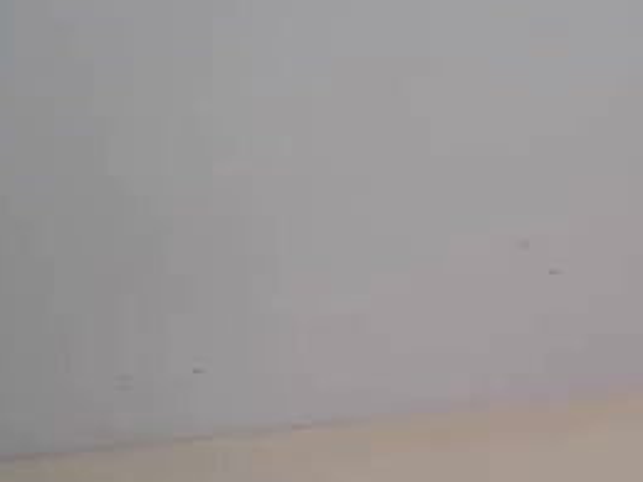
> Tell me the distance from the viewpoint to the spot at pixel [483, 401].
About 27.7 in.
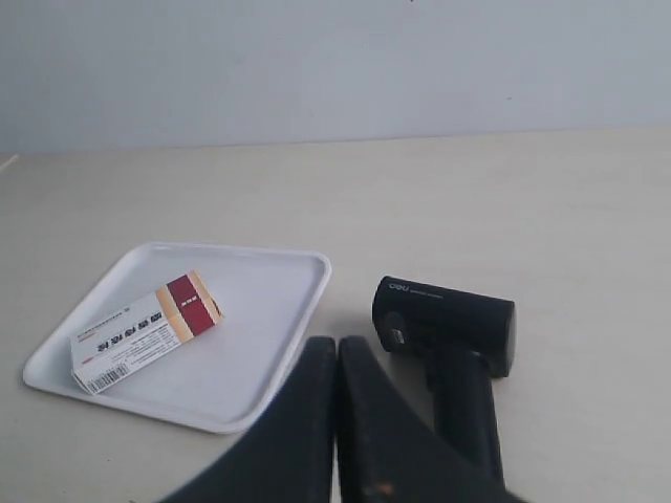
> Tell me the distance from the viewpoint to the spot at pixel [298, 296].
About 19.1 in.
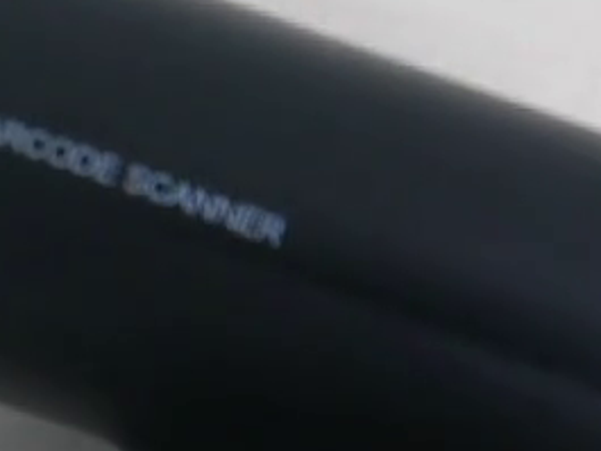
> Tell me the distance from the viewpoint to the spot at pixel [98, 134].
About 3.2 in.
